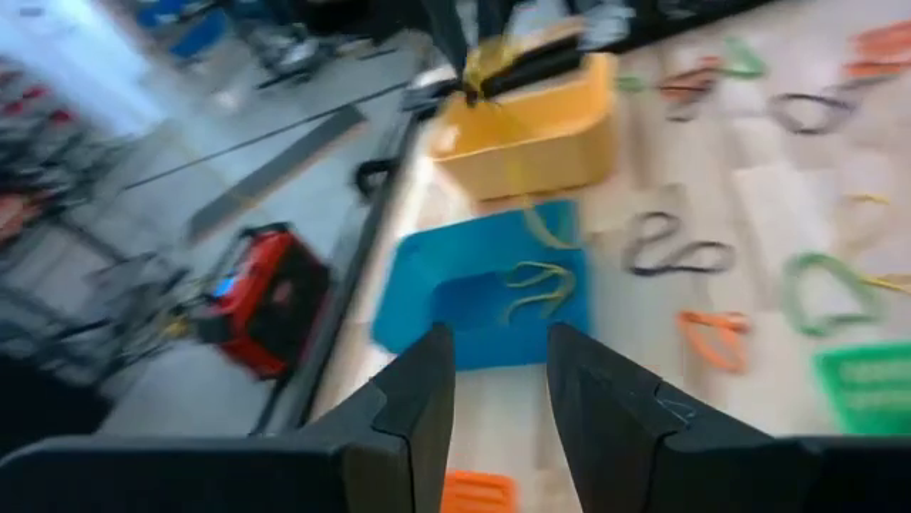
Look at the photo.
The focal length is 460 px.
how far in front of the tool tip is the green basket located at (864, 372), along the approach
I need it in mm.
111 millimeters
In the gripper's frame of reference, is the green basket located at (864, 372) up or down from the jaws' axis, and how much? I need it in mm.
82 millimeters down
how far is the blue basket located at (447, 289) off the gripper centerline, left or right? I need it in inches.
0.9 inches left
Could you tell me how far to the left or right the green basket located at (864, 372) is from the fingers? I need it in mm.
204 millimeters right
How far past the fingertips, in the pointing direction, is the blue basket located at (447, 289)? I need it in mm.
346 millimeters
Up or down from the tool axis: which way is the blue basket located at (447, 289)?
down
